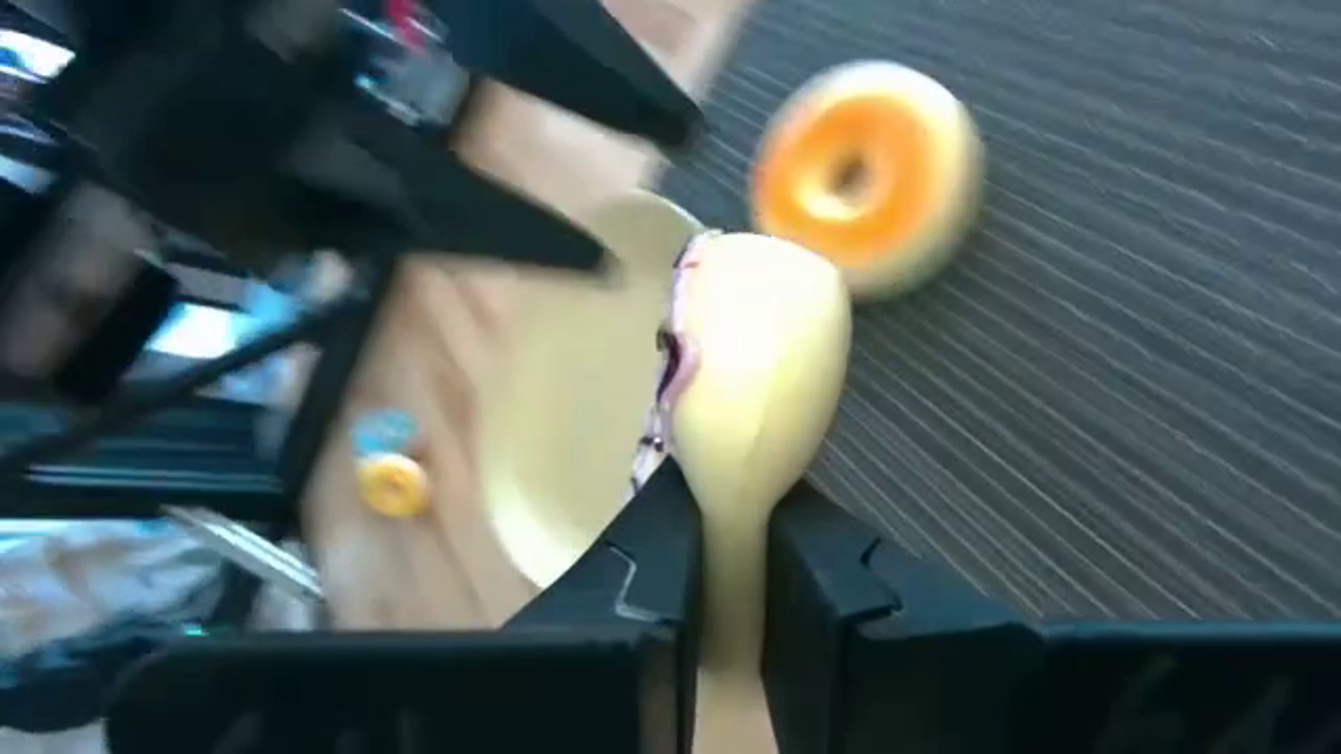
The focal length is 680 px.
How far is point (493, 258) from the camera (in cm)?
13.0
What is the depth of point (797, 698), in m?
0.074
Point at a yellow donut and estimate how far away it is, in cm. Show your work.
Pixel: (392, 480)
Edges: (359, 484), (426, 484)
Size in the image = 426 − 359 = 67 px
Actual size ≈ 5.0 cm
Distance from the camera = focal length × actual size / size in the image = 680 × 5.0 / 67 = 50.7 cm
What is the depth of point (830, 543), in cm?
7.3
